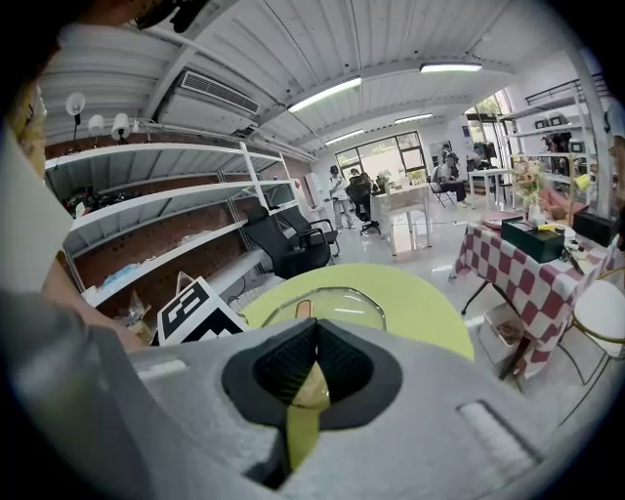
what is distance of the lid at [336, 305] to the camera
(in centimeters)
36.0 cm.
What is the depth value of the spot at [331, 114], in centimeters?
303.9 cm.
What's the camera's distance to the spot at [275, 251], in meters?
1.467 m.
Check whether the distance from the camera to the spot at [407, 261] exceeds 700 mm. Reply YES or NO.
YES.
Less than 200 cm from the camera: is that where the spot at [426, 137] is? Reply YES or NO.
NO.
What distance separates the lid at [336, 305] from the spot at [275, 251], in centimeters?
120.0 cm.
